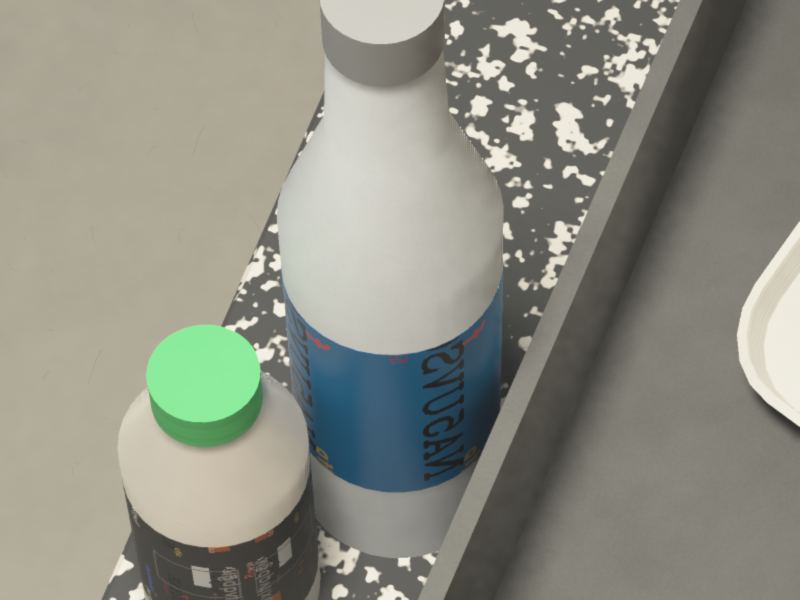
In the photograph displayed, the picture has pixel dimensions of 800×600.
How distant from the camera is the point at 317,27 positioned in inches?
85.79

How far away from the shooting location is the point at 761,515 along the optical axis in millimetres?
935

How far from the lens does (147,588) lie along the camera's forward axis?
2.966ft

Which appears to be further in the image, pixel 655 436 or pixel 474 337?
pixel 655 436

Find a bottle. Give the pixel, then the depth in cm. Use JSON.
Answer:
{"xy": [218, 476], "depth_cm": 83.8}

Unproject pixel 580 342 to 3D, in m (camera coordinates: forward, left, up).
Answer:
(0.927, -0.053, -0.013)

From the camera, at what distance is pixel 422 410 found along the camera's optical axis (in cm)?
86.2

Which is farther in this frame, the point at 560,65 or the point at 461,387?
the point at 560,65

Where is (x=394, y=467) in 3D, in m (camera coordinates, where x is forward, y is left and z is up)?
(0.887, 0.002, -0.047)

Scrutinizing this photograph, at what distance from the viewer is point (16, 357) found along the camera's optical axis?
2039mm

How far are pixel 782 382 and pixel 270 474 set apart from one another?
0.186m

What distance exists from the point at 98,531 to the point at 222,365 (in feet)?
3.790

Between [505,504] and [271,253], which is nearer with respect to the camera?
[505,504]

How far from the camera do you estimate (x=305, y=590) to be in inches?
35.65

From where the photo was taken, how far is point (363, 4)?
0.752m

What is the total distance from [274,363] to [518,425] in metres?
0.124

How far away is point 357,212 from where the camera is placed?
799mm

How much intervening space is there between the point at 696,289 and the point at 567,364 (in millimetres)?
78
